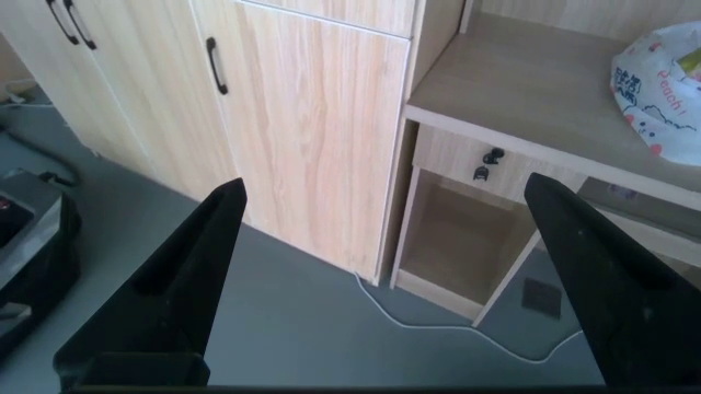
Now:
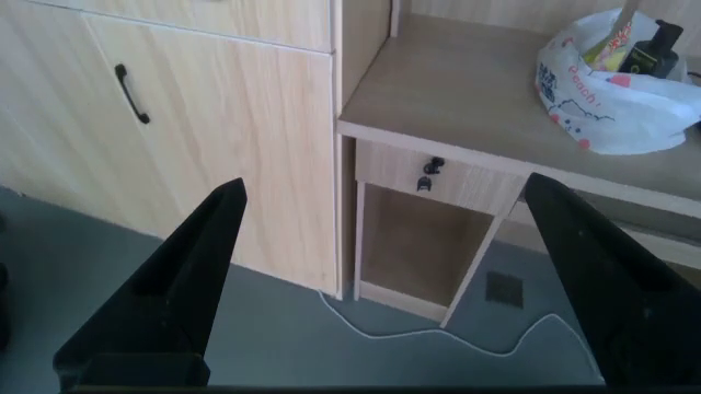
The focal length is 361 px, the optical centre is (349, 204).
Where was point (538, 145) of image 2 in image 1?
[603, 145]
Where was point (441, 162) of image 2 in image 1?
[501, 153]
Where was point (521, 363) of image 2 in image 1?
[553, 373]
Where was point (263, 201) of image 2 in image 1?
[319, 179]
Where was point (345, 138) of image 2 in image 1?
[409, 122]
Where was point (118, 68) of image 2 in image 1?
[209, 41]
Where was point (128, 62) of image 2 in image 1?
[219, 36]
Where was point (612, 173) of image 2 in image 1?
[681, 180]
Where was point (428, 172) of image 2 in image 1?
[487, 162]
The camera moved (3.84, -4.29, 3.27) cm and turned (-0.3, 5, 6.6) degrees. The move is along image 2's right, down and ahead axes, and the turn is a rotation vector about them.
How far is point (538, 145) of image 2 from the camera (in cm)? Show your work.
Same point in image 1: (603, 145)
Lens distortion: small
Without the rotation = (603, 145) rotated by (0.3, -5, -6.6) degrees = (551, 121)
Parallax in y = 121 - 145 = -24 px
Pixels from centre = 121 - 204 = -83 px
Depth = (focal length * move down - pixels from centre * move ahead) / parallax = (361 * (-4.29) - (-83) * 3.27) / (-24) = (-1548.69 - (-271.41)) / (-24) = -1277.28 / (-24) = 53.2 cm
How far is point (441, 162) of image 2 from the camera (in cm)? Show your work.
Same point in image 1: (501, 153)
Lens distortion: small
Without the rotation = (501, 153) rotated by (0.3, -5, -6.6) degrees = (459, 138)
Parallax in y = 138 - 162 = -24 px
Pixels from centre = 138 - 204 = -66 px
Depth = (focal length * move down - pixels from centre * move ahead) / parallax = (361 * (-4.29) - (-66) * 3.27) / (-24) = (-1548.69 - (-215.82)) / (-24) = -1332.87 / (-24) = 55.5 cm
